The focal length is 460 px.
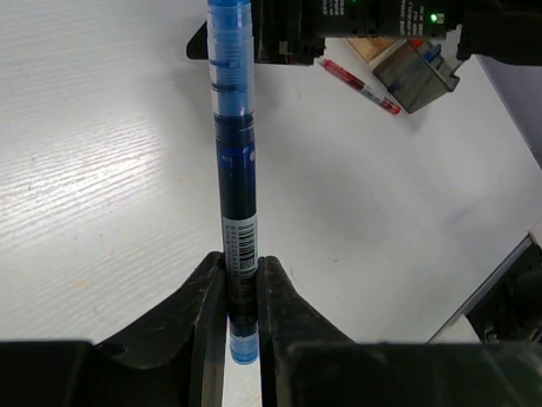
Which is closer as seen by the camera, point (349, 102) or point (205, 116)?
point (205, 116)

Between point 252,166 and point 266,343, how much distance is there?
4.6 cm

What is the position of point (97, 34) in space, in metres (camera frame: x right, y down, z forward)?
(-0.145, -0.141, 0.383)

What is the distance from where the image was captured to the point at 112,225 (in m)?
0.338

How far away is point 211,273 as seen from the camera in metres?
0.121

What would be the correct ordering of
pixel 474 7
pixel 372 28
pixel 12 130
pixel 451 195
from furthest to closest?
pixel 451 195 > pixel 372 28 > pixel 12 130 > pixel 474 7

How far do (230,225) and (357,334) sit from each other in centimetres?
34.0

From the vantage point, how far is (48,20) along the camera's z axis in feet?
1.194

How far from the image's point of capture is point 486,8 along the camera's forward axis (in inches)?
11.64

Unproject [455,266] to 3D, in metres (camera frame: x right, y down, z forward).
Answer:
(0.210, 0.071, 0.526)

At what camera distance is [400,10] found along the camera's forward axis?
32.9 cm

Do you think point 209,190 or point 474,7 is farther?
point 209,190

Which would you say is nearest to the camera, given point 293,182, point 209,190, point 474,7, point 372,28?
point 474,7

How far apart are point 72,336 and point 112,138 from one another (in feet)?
0.499

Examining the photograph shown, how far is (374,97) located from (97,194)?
0.344m

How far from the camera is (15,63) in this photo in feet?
1.113

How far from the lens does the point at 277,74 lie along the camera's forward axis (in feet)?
1.566

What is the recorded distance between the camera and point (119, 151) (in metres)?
0.360

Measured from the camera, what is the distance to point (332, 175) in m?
0.472

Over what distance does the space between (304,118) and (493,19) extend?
213mm

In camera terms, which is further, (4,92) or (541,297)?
(541,297)

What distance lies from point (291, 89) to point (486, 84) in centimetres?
38.1

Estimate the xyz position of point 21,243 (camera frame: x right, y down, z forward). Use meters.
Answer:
(-0.166, 0.027, 0.302)
